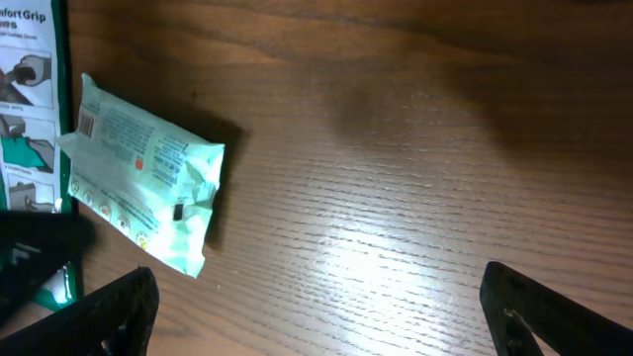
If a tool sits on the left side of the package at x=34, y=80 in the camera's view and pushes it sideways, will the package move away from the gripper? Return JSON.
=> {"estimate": "no"}
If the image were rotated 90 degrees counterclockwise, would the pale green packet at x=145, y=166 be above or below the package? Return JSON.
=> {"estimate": "above"}
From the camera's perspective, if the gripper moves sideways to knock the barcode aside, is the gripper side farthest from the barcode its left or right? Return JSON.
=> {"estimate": "right"}
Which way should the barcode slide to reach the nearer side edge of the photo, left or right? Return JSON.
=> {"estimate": "left"}
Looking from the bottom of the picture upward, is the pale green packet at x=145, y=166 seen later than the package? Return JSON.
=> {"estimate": "no"}
